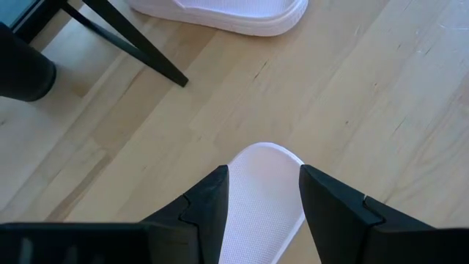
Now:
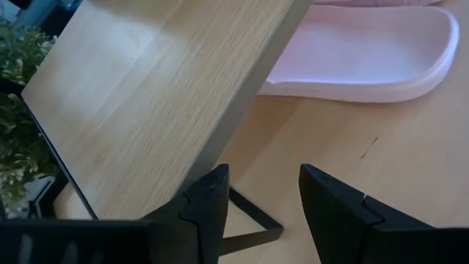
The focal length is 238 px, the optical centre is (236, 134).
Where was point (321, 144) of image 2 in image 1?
[225, 67]
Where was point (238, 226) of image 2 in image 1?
[157, 135]
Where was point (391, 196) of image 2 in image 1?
[270, 99]
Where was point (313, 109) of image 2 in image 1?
[220, 40]
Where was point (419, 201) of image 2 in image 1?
[286, 100]
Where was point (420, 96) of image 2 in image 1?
[292, 31]
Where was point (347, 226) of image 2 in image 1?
on the gripper
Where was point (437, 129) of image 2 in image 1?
[301, 53]
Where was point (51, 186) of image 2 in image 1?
out of view
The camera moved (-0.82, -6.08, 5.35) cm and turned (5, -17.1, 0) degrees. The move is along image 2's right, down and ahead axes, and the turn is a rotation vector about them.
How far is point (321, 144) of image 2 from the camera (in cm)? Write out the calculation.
In image 1: (225, 67)
Lens distortion: small
With the camera's turn undone = (225, 67) rotated by (-5, 17.1, 0) degrees = (297, 87)
Disparity in y = 87 − 144 = -57 px
Pixels from centre = 87 − 134 = -47 px
Depth = (focal length × move down − pixels from centre × move ahead) / disparity = (238 × (-6.08) − (-47) × 5.35) / (-57) = (-1447.04 − (-251.45)) / (-57) = -1195.59 / (-57) = 21.0 cm
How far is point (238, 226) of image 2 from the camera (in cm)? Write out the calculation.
In image 1: (157, 135)
Lens distortion: small
With the camera's turn undone = (157, 135) rotated by (-5, 17.1, 0) degrees = (231, 155)
Disparity in y = 155 − 226 = -71 px
Pixels from centre = 155 − 134 = 21 px
Depth = (focal length × move down − pixels from centre × move ahead) / disparity = (238 × (-6.08) − 21 × 5.35) / (-71) = (-1447.04 − 112.35) / (-71) = -1559.39 / (-71) = 22.0 cm
